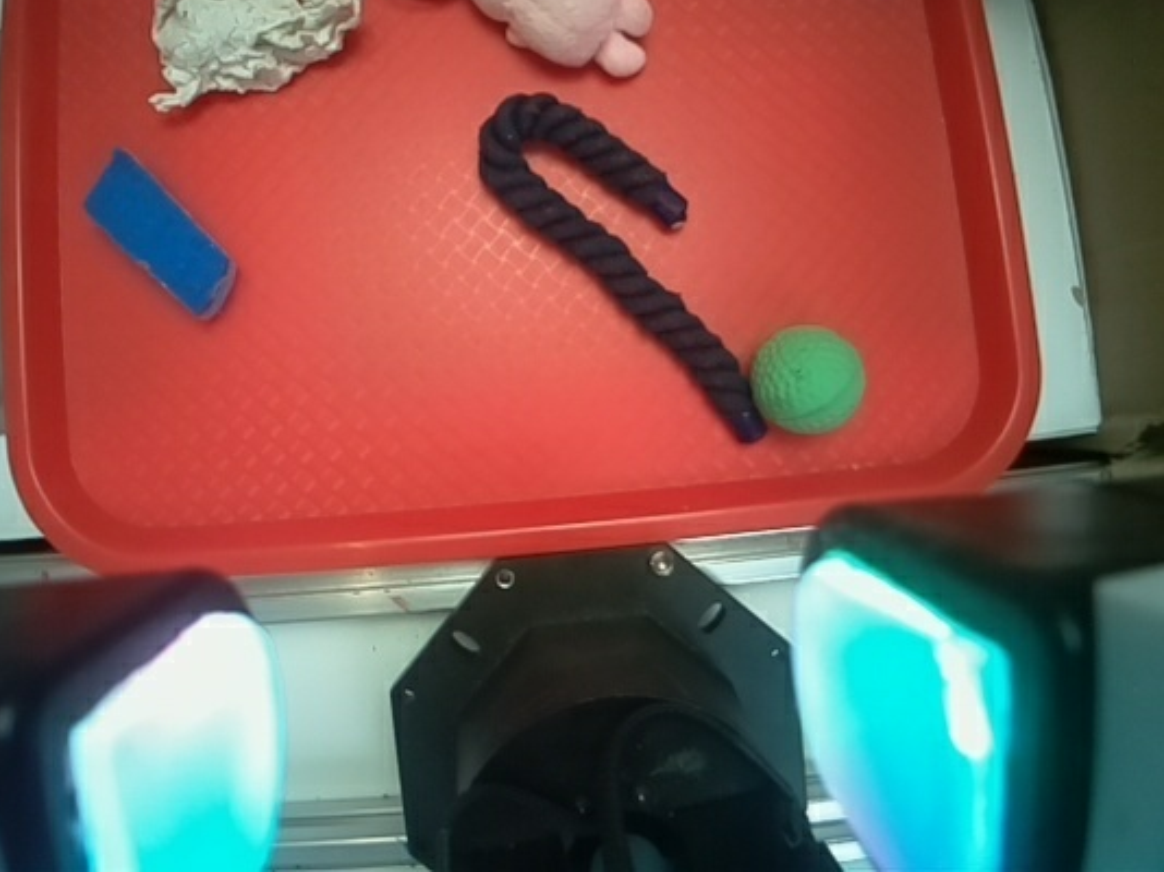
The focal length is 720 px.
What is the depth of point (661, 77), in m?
0.282
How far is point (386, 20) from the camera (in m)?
0.281
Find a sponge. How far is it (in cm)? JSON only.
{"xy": [158, 234], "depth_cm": 27.0}
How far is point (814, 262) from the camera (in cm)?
27.9
